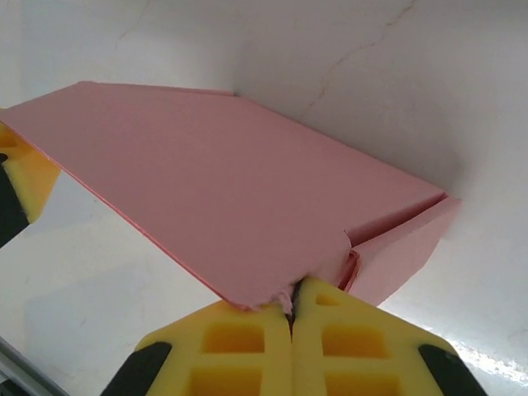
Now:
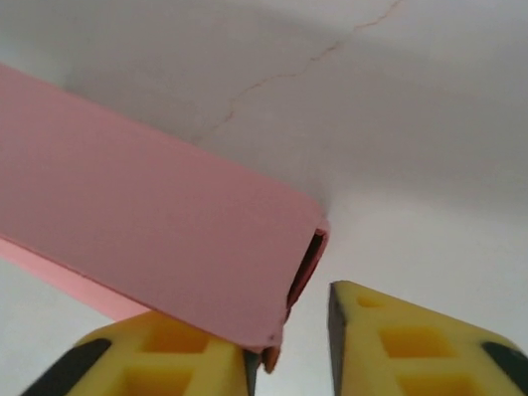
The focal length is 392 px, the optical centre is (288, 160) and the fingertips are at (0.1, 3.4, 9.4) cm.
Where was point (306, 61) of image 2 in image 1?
[383, 27]
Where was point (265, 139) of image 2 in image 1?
[355, 109]
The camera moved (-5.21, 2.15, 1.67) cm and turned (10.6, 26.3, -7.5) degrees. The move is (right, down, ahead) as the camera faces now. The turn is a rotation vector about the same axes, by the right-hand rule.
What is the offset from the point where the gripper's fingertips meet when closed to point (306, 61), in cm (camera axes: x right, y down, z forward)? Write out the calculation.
Match in image 1: (383, 27)
Lens distortion: small
Corrected for the turn = (383, 27) rotated by (-10.6, -26.3, 7.5) degrees = (211, 107)
Parallax in x = 211 − 306 = -95 px
Pixels from centre = 211 − 288 = -77 px
Depth = (focal length × move right − pixels from centre × move ahead) / parallax = (392 × (-5.21) − (-77) × 1.67) / (-95) = (-2042.32 − (-128.59)) / (-95) = -1913.73 / (-95) = 20.1 cm
Right of the camera = (x − centre x) × depth / focal length = (306 − 288) × 20.1 / 392 = 0.9 cm
Down from the camera = (y − centre y) × depth / focal length = (61 − 160) × 20.1 / 392 = -5.1 cm
From the fingertips = (right, down, depth) − fingertips = (0.9, -5.1, 20.1) − (0.1, 3.4, 9.4) = (0.8, -8.5, 10.7) cm
Between the fingers? no
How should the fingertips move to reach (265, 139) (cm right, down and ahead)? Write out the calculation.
Match in image 1: (355, 109)
Lens distortion: small
Corrected for the turn = (355, 109) rotated by (-10.6, -26.3, 7.5) degrees = (173, 180)
Parallax in x = 173 − 265 = -92 px
Pixels from centre = 173 − 288 = -115 px
Depth = (focal length × move right − pixels from centre × move ahead) / parallax = (392 × (-5.21) − (-115) × 1.67) / (-92) = (-2042.32 − (-192.05)) / (-92) = -1850.27 / (-92) = 20.1 cm
Right of the camera = (x − centre x) × depth / focal length = (265 − 288) × 20.1 / 392 = -1.2 cm
Down from the camera = (y − centre y) × depth / focal length = (139 − 160) × 20.1 / 392 = -1.1 cm
From the fingertips = (right, down, depth) − fingertips = (-1.2, -1.1, 20.1) − (0.1, 3.4, 9.4) = (-1.3, -4.5, 10.7) cm
Between the fingers? no
